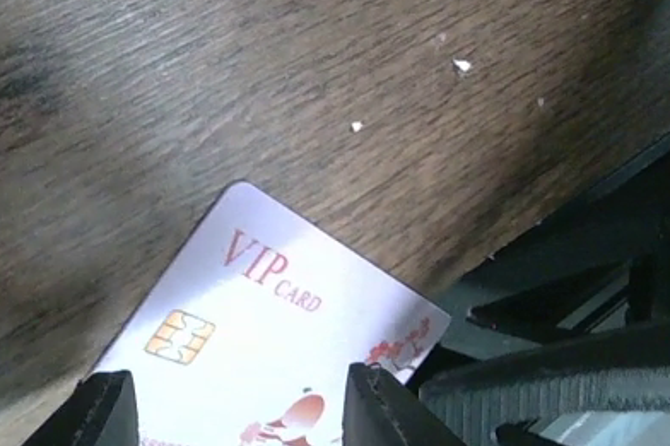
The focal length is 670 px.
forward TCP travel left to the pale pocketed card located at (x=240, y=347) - 0.025 metres
